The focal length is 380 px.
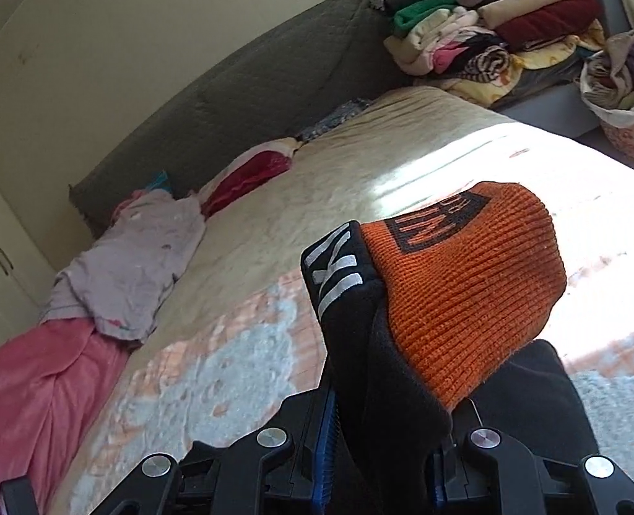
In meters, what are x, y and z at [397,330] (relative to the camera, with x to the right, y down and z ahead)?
(0.018, 0.016, 0.082)

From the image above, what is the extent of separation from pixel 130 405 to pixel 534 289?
679 mm

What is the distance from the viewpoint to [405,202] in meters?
0.643

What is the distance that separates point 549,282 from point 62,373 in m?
0.922

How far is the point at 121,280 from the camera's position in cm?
100.5

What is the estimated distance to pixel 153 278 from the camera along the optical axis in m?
1.020

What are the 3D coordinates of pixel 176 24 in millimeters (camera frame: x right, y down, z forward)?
(-881, -1353, 1824)

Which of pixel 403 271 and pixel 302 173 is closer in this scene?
pixel 403 271

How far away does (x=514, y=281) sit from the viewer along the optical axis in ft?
0.269

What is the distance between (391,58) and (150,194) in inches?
54.08

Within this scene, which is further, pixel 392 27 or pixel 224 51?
pixel 224 51

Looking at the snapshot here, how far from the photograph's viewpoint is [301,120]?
1.861m

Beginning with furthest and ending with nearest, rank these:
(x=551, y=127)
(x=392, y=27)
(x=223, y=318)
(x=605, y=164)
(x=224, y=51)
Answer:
(x=224, y=51) > (x=392, y=27) > (x=551, y=127) > (x=223, y=318) > (x=605, y=164)

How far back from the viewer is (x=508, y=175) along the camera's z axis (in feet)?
1.675

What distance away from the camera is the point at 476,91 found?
49.09 inches

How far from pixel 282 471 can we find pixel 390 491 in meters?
0.030

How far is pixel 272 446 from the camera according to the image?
0.075 meters

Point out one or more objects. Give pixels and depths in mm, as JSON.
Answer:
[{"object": "grey headboard", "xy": [230, 99], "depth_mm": 1871}]
